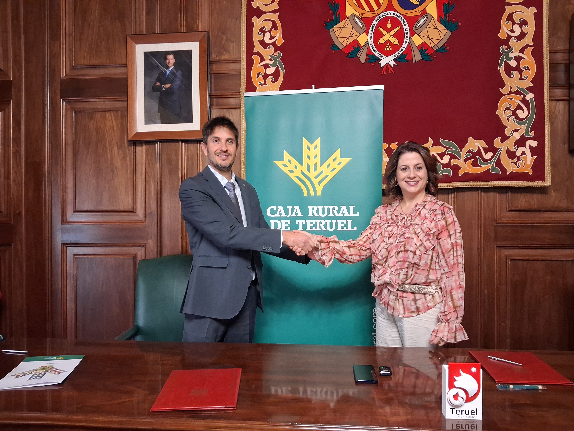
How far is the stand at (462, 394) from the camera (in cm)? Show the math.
Edge pixels: (462, 362), (462, 419)
Physical span: about 15.9 cm
Apparent span = 419 - 362 = 57 px
Focal length: about 450 px
Depth = focal length * physical span / apparent span = 450 * 15.9 / 57 = 125.5 cm
